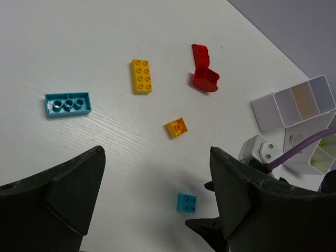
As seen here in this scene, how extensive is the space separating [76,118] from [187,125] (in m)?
0.224

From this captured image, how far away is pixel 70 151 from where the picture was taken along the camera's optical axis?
326 mm

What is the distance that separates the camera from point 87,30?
0.376 m

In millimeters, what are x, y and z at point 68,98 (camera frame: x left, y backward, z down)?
(153, -328, -47)

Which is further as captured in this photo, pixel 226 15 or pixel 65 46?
pixel 226 15

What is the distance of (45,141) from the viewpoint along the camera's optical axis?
312 millimetres

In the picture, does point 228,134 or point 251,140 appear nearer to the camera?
point 251,140

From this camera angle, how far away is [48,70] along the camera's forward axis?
1.087 feet

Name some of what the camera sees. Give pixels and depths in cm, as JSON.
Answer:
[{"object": "small cyan lego", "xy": [187, 202], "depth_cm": 39.9}, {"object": "yellow lego", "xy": [141, 76], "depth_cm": 38.9}, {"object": "long cyan lego", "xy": [68, 103], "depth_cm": 32.9}, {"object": "small orange lego", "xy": [177, 127], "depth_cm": 42.1}]

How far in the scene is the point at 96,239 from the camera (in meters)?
0.322

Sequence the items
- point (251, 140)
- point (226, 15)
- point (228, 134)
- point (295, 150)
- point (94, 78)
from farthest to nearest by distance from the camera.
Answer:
point (226, 15)
point (228, 134)
point (94, 78)
point (251, 140)
point (295, 150)

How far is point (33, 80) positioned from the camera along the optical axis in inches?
12.53

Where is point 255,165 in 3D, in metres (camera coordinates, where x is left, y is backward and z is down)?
(-0.106, -0.237, 0.044)

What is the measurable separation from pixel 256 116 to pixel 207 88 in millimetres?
192

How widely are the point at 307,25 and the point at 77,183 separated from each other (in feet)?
2.511

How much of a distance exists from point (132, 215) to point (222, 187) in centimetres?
28.4

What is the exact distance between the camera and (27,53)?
32.0cm

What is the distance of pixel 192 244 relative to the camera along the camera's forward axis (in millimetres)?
405
